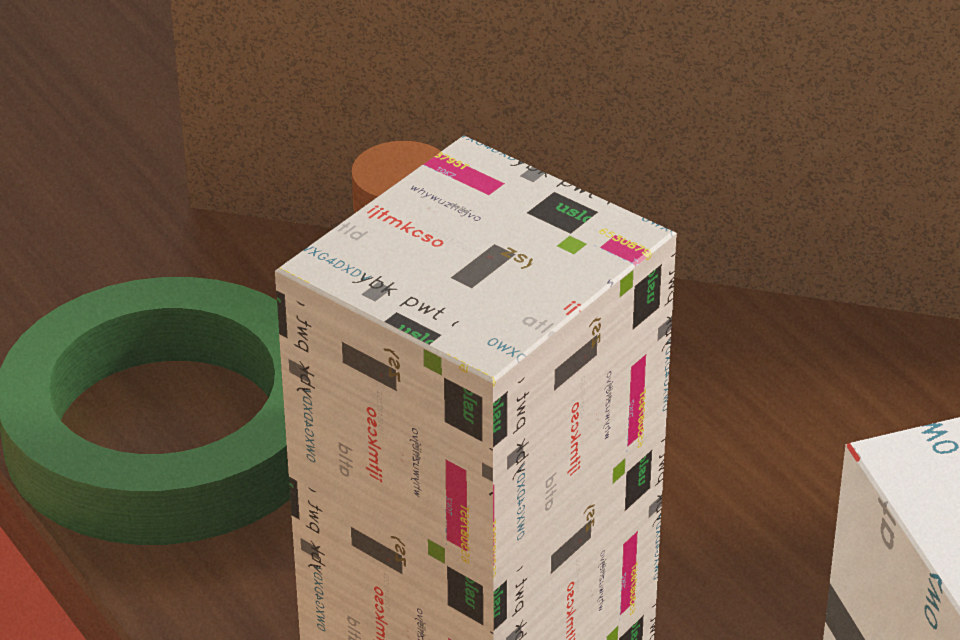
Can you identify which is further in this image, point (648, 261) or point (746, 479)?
point (746, 479)

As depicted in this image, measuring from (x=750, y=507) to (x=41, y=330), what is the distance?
0.820 feet

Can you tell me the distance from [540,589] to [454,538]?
3.4cm

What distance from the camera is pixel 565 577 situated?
2.168 feet

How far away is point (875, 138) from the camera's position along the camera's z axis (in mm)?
890

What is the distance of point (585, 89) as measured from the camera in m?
0.906

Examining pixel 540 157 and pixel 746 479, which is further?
pixel 540 157

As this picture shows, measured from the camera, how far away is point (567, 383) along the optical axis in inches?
24.36

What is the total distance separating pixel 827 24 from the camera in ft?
2.842

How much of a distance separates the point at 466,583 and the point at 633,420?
0.061 m

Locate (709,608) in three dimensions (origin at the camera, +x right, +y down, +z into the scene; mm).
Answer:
(73, 91, 817)

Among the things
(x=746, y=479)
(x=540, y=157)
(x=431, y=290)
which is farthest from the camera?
(x=540, y=157)

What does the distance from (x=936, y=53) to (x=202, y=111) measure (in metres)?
0.271

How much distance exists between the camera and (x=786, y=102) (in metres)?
0.889

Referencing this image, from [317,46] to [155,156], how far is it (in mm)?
116

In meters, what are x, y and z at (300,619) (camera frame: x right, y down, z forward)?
(-0.048, 0.081, 0.697)

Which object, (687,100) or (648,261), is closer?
(648,261)

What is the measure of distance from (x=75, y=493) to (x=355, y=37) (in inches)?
7.76

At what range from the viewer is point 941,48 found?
2.826 ft

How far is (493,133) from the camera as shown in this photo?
928mm

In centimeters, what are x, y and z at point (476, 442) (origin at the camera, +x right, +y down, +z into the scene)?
(-0.1, 2.9, 60.5)

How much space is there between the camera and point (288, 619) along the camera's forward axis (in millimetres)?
814

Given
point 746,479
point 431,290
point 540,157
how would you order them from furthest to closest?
1. point 540,157
2. point 746,479
3. point 431,290
